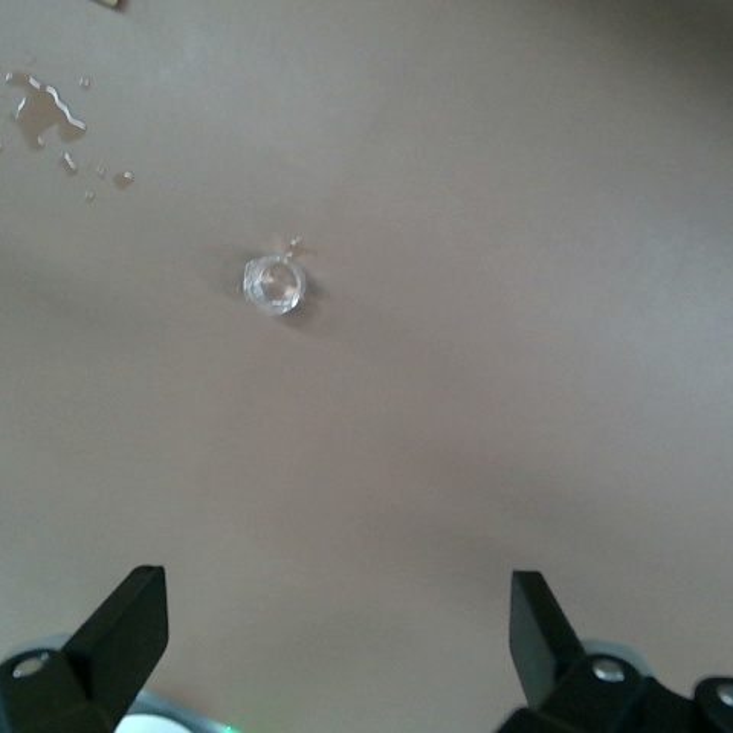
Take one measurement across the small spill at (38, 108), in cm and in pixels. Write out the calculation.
Physical size ≈ 4.4 cm
Edge pixels: (16, 120), (58, 98)
Size in the image = √((58 − 16)² + (120 − 98)²) = 47 px
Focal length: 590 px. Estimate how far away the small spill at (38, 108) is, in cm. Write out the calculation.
Depth = focal length × physical size / size in the image = 590 × 4.4 / 47 = 55.2 cm
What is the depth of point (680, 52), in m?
0.51
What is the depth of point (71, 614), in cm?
63.3
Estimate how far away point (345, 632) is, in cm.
63.8
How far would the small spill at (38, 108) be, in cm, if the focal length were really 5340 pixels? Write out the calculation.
Depth = focal length × physical size / size in the image = 5340 × 4.4 / 47 = 499.9 cm
